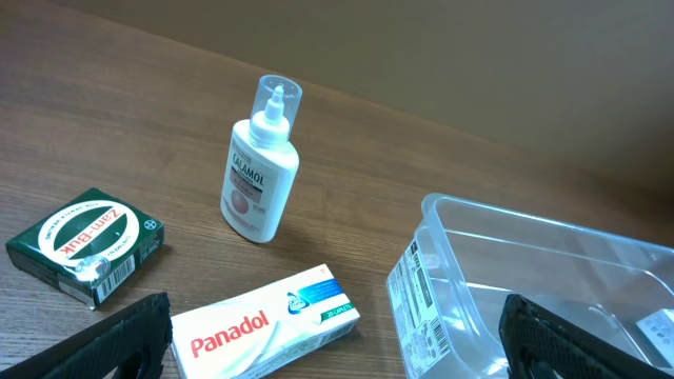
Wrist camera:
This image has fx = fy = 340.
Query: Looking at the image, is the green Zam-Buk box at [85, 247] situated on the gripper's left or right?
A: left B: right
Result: A
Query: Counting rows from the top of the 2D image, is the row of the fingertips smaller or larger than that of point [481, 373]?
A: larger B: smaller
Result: B
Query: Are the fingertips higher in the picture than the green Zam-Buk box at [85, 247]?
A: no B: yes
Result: A
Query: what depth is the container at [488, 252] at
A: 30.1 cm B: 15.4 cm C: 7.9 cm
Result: A
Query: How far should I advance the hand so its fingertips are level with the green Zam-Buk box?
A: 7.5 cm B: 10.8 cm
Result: B
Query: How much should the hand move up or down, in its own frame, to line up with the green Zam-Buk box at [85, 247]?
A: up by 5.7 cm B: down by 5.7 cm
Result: B
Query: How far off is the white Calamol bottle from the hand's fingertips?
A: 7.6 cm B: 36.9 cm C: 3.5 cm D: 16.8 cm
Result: D
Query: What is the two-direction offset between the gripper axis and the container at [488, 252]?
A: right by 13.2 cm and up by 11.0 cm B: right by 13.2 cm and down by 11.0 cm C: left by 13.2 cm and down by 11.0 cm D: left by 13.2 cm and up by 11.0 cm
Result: B
